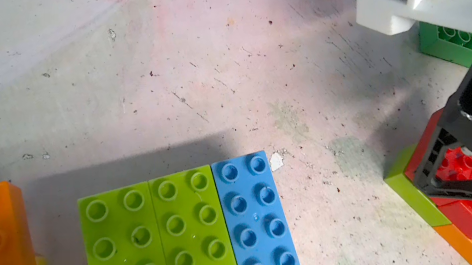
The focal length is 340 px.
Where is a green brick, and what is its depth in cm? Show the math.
Location: (198, 250)
Endpoints: (164, 252), (229, 236)
Apparent span = √((229 - 164)² + (252 - 236)²) = 67 px
True span ≈ 3.1 cm
Distance from the camera = focal length · true span / apparent span = 340 · 3.1 / 67 = 15.7 cm
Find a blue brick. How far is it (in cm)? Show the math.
Location: (268, 262)
Endpoints: (228, 230), (283, 215)
Apparent span = √((283 - 228)² + (230 - 215)²) = 57 px
True span ≈ 3.0 cm
Distance from the camera = focal length · true span / apparent span = 340 · 3.0 / 57 = 17.9 cm
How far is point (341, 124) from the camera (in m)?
0.254
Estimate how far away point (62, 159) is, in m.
0.194
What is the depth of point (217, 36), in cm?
24.8
